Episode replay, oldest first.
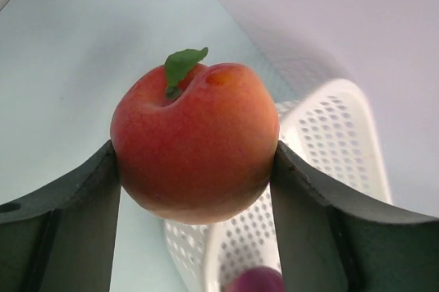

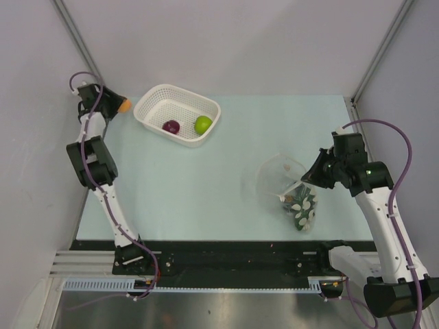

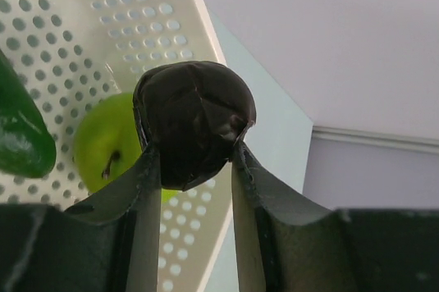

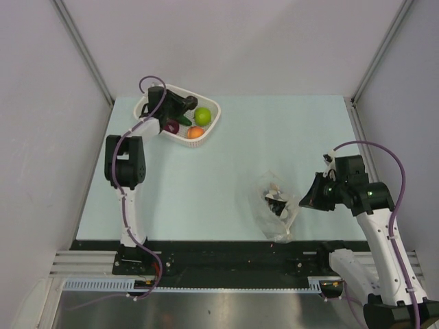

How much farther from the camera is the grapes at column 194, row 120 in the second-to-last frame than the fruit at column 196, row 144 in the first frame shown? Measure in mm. 20
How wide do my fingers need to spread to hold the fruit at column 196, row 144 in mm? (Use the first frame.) 62
